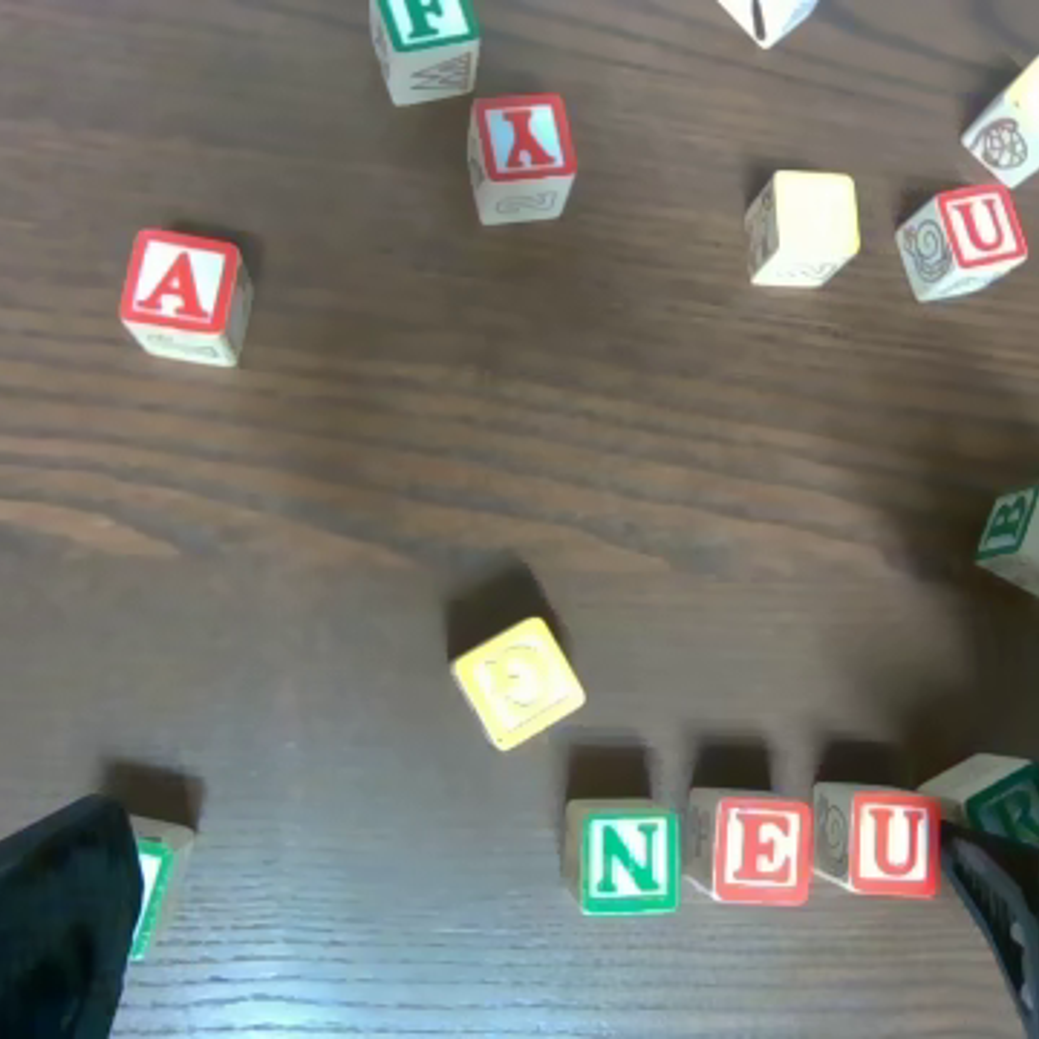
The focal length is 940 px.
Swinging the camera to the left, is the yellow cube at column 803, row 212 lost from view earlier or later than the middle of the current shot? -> earlier
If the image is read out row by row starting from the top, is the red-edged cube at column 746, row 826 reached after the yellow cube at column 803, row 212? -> yes
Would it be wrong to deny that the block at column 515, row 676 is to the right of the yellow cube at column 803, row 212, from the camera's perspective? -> no
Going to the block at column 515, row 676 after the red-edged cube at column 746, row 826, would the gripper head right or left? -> left
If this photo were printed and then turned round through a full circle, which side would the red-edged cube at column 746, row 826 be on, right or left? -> right
